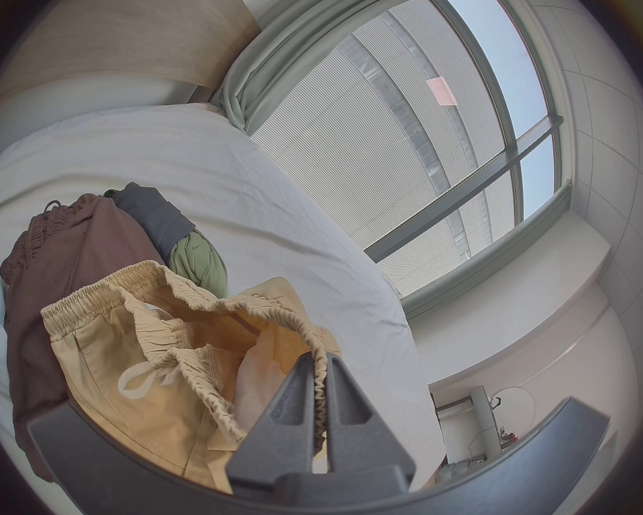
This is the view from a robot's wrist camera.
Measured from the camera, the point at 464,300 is 169.6 cm away.
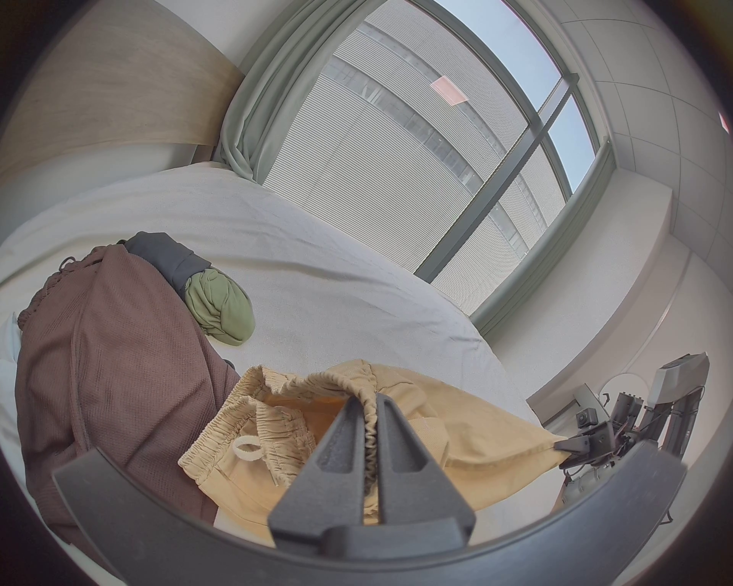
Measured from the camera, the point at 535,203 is 129.6 cm away.
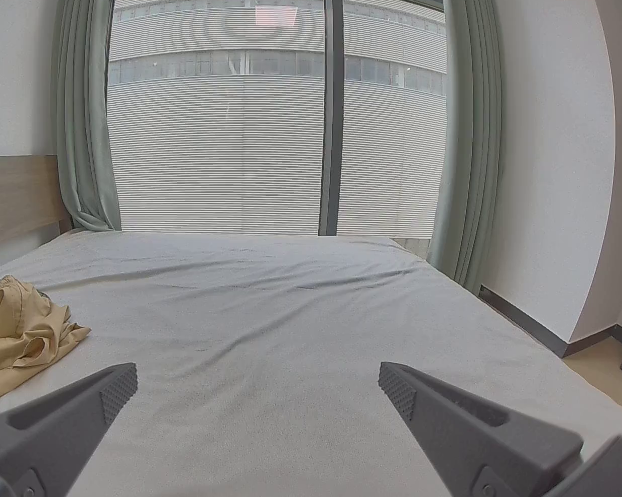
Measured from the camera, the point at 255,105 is 137.4 cm away.
